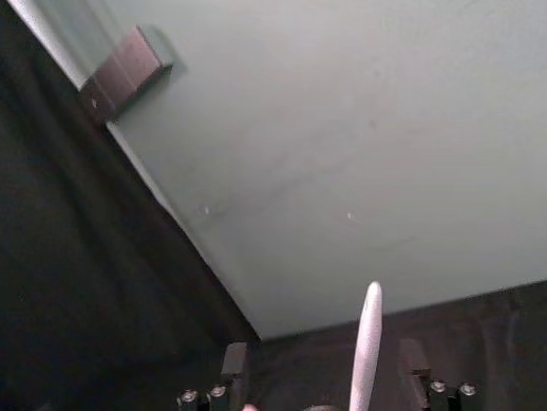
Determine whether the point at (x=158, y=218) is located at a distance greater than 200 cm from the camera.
no
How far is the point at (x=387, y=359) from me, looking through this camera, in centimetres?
42.3 cm
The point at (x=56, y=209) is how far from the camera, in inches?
37.1 in
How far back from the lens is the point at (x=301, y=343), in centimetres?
54.2 cm
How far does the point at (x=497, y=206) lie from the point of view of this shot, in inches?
27.0 in
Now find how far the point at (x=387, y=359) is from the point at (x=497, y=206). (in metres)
0.403 m
